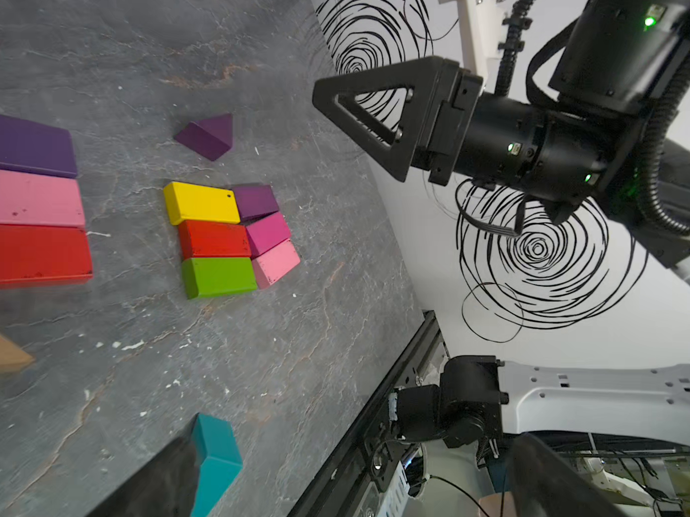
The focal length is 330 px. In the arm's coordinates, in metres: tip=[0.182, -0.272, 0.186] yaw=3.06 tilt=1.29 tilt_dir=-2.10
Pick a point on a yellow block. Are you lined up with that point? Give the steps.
Yellow block: pixel (193, 203)
Spot straight below the gripper: (74, 472)
Gap right in the image ≈ 0.010 m
Gap up in the image ≈ 0.181 m
Image right, in the arm's axes = (cos(yaw), sin(yaw)) = (cos(3.06), sin(3.06)) = (-0.997, 0.082)
Image up, in the arm's axes = (-sin(yaw), cos(yaw)) = (-0.082, -0.997)
Move = gap right × image right + gap up × image up = 0.010 × (-0.997, 0.082) + 0.181 × (-0.082, -0.997) = (-0.025, -0.180) m
Goal = tip + move = (0.182, -0.272) + (-0.025, -0.180) = (0.157, -0.452) m
Distance to move = √((-0.025)² + (-0.180)²) = 0.182 m
Lined up (within 0.02 m)? 0.182 ≥ 0.02, so no
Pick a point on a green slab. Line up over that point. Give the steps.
Green slab: pixel (213, 277)
Spot straight below the gripper: (74, 472)
Gap right in the image ≈ 0.044 m
Gap up in the image ≈ 0.130 m
Image right, in the arm's axes = (cos(yaw), sin(yaw)) = (cos(3.06), sin(3.06)) = (-0.997, 0.082)
Image up, in the arm's axes = (-sin(yaw), cos(yaw)) = (-0.082, -0.997)
Move = gap right × image right + gap up × image up = 0.044 × (-0.997, 0.082) + 0.130 × (-0.082, -0.997) = (-0.055, -0.126) m
Goal = tip + move = (0.182, -0.272) + (-0.055, -0.126) = (0.127, -0.398) m
Distance to move = √((-0.055)² + (-0.126)²) = 0.137 m
Already lined up (within 0.02 m)? 0.137 ≥ 0.02, so no
